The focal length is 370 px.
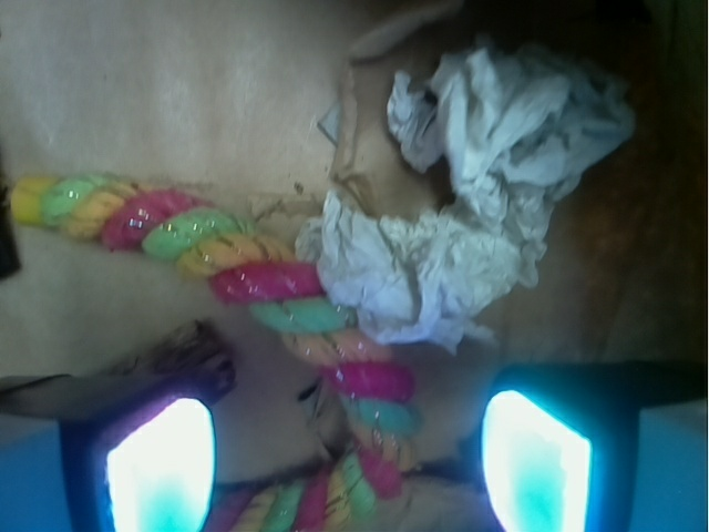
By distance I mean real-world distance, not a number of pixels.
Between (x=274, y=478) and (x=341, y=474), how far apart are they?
27 millimetres

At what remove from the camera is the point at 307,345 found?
0.276 ft

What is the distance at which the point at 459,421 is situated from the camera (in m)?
0.112

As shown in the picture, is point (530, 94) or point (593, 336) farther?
point (593, 336)

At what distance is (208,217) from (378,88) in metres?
0.053

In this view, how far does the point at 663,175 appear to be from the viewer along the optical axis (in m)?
0.087

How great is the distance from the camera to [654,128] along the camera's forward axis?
0.084 metres

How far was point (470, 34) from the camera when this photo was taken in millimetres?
89

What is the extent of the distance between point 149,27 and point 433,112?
0.073 metres

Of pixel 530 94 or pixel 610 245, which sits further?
pixel 610 245

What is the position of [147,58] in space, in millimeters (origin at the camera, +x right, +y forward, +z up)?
(-47, 86, 53)

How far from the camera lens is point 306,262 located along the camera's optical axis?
0.081 metres

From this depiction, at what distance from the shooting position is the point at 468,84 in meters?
0.068

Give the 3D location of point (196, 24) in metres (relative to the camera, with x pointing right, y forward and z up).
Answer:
(-0.035, 0.086, 0.061)

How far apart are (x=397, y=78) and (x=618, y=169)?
2.54 inches

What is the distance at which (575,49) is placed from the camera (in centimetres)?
8.4

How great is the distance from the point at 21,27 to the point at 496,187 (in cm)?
12.1

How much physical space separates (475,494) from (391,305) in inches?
2.86

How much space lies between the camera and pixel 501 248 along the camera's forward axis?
0.087 metres

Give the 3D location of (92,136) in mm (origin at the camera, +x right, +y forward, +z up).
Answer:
(-61, 87, 34)

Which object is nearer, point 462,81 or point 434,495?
point 462,81
